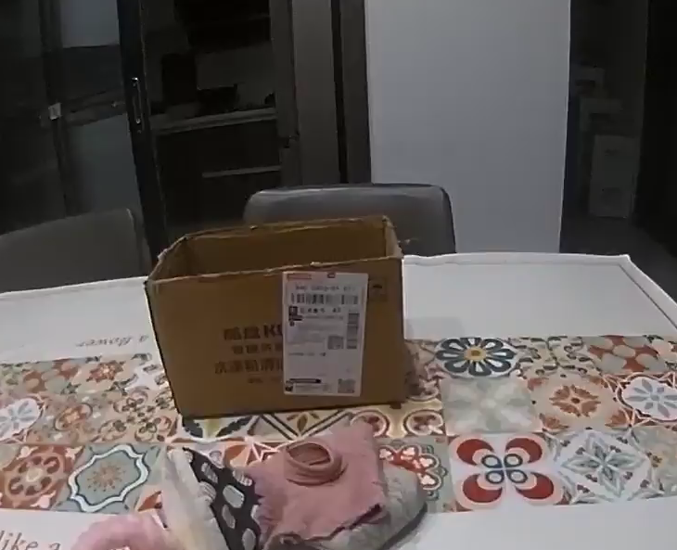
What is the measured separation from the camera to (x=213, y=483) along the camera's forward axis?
36.8cm

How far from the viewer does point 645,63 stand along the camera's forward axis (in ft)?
10.595

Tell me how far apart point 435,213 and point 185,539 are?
0.714 metres

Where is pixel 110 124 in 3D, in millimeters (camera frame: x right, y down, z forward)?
(-792, -556, 1854)

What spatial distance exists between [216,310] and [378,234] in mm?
209

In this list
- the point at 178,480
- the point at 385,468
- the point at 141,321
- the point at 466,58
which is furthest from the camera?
the point at 466,58

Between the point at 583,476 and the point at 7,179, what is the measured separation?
2.204 metres

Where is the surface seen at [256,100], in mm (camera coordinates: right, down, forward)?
(-581, -1231, 3849)

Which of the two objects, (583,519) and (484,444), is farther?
(484,444)

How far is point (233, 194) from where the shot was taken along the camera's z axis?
3.760 m

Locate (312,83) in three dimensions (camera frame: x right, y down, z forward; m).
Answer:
(-0.097, -0.633, 1.813)

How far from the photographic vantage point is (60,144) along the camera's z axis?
1870 mm

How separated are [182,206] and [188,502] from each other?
11.933 feet

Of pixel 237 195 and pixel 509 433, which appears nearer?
pixel 509 433

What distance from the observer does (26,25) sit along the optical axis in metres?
1.716

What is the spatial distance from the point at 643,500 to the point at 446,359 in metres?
0.281

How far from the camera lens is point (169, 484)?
38.6 cm

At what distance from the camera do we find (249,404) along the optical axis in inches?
21.62

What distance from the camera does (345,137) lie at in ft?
5.606

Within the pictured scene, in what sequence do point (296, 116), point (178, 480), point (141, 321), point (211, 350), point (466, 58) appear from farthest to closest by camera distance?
1. point (296, 116)
2. point (466, 58)
3. point (141, 321)
4. point (211, 350)
5. point (178, 480)

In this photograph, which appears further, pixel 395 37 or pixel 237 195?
pixel 237 195

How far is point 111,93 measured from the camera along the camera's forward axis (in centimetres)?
181.1

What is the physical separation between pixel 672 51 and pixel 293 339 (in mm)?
3439
